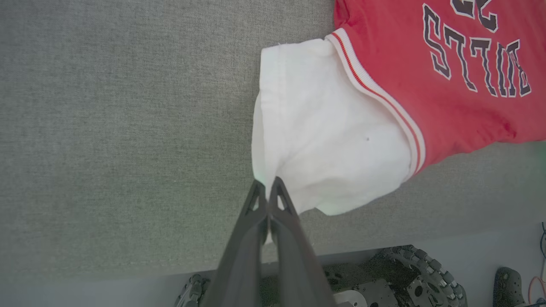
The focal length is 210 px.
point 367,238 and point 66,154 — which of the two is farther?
point 367,238

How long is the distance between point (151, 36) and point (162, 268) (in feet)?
0.528

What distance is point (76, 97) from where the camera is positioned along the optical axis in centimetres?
12.4

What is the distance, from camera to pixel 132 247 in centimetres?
14.2

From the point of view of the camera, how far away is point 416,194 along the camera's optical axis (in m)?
0.211

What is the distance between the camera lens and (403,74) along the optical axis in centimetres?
15.9

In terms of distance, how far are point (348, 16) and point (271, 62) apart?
0.082 m

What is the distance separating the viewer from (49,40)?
4.69 inches

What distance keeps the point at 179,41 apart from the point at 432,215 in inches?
11.43

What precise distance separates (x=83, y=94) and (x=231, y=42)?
9.9 centimetres

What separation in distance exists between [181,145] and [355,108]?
120 millimetres

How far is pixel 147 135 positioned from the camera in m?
0.135

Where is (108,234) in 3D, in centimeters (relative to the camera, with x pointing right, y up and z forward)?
(-11.1, -5.9, 13.7)

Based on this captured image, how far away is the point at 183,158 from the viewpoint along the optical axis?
142mm

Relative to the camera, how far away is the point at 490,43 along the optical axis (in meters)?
0.197

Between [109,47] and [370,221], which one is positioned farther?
[370,221]

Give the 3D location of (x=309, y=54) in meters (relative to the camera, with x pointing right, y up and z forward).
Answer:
(0.025, 0.062, 0.138)

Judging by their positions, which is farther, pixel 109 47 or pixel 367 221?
pixel 367 221

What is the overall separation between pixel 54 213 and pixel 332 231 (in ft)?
0.687

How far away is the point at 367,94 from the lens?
0.141 metres

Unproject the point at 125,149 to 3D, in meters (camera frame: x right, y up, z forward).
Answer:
(-0.095, -0.001, 0.133)
